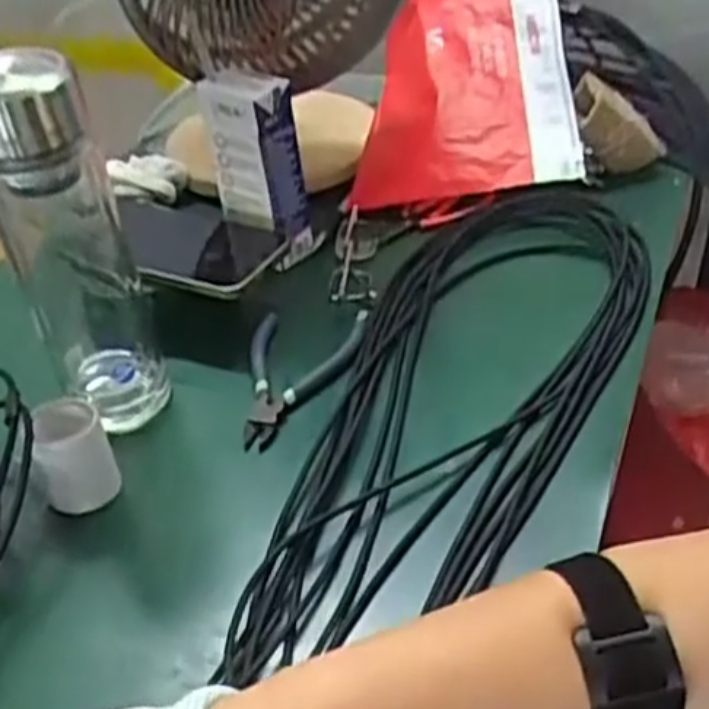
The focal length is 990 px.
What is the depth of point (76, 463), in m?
0.54
